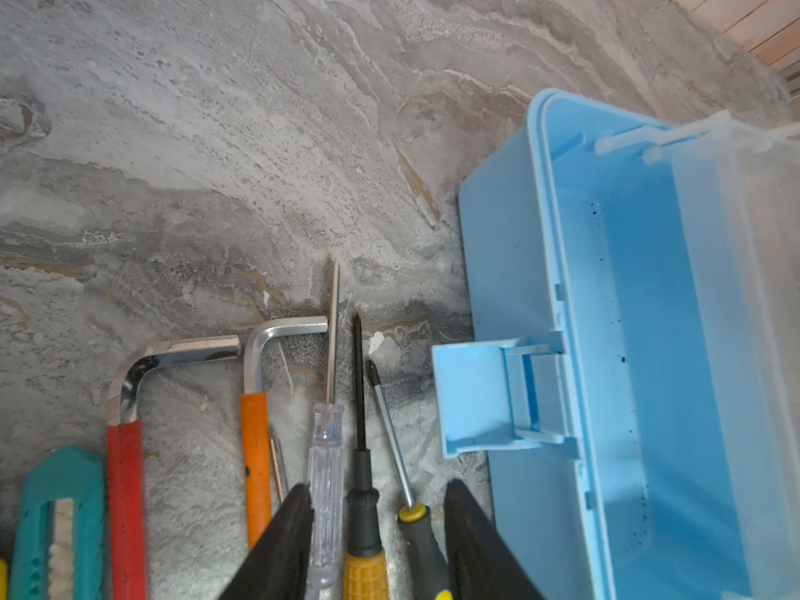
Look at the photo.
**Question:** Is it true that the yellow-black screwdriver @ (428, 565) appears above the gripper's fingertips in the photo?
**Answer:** No.

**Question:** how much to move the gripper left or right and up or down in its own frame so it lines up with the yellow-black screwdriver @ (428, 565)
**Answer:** Right: 2.7 cm / down: 9.3 cm.

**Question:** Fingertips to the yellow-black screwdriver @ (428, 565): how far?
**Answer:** Approximately 10.2 cm.

